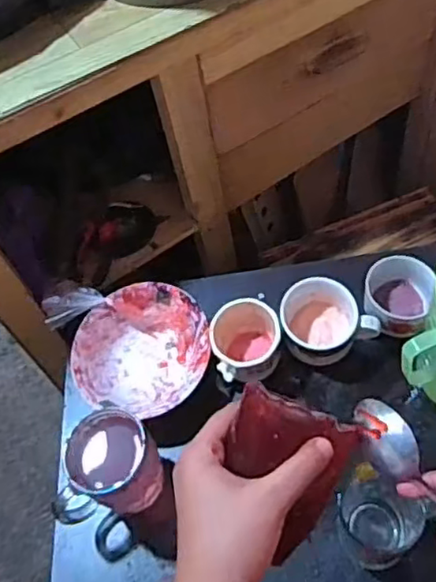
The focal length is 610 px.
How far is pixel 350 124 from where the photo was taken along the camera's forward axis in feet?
3.364

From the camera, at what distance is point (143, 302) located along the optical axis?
2.482ft

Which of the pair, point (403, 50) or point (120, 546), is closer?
point (120, 546)

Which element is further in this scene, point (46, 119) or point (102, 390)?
point (102, 390)

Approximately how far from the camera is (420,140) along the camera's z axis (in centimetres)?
109.5

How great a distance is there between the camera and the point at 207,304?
783mm

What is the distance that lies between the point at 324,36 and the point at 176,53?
9.52 inches

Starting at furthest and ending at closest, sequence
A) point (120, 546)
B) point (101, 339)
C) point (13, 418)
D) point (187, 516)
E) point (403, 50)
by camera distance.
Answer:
point (13, 418), point (403, 50), point (101, 339), point (120, 546), point (187, 516)

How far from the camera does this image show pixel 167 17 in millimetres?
630

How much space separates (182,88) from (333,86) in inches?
13.67

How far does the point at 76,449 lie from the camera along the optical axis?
61.5 centimetres

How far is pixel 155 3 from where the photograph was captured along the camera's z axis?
2.083 ft

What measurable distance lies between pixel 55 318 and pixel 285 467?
16.29 inches

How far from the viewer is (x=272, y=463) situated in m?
0.406

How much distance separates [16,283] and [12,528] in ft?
2.928

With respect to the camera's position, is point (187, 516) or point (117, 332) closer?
point (187, 516)

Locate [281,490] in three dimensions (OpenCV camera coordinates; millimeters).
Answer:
(40, 119, 403)

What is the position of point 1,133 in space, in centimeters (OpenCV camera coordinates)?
(-21.5, -15.8, 60.3)

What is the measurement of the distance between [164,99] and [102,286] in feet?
0.992

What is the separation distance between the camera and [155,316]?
0.762 meters

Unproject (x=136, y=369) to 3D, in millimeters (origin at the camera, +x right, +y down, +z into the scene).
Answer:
(-95, 87, 758)

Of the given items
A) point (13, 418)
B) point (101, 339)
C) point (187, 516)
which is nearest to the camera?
point (187, 516)

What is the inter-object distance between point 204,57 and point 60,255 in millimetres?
362
